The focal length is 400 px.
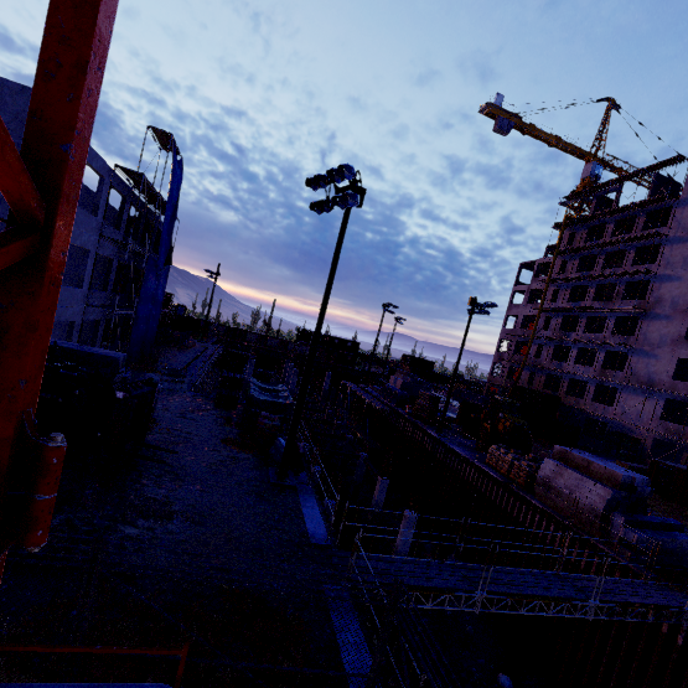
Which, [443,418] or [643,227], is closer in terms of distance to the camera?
[443,418]

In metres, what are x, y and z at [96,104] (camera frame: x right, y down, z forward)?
(-1.17, -1.12, 1.95)

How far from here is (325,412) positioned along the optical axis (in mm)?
46962

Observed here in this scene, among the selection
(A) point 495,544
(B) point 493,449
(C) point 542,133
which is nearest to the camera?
(A) point 495,544

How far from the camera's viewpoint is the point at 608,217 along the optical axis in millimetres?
49749

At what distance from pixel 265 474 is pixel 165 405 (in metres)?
9.07

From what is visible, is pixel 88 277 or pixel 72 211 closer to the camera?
pixel 72 211

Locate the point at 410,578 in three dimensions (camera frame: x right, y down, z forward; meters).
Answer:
(1.81, 6.36, 10.38)

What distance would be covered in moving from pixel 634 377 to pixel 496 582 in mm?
39936

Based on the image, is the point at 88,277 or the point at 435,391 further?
the point at 435,391

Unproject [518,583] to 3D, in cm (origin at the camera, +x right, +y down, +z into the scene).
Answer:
(522, 718, 1142)

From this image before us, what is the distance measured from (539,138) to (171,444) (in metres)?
78.4

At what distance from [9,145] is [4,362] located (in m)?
0.91

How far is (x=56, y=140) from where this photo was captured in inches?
70.4

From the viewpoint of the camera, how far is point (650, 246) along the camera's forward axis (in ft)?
148

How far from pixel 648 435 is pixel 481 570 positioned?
37058mm

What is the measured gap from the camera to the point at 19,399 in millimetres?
1820

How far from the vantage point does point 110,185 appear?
23.0m

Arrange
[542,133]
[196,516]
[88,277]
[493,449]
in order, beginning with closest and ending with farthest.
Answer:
1. [196,516]
2. [88,277]
3. [493,449]
4. [542,133]

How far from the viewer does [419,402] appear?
3634 cm

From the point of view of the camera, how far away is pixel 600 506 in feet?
55.6

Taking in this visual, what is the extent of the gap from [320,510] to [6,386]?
12714 mm

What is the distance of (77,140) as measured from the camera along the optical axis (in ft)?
6.06
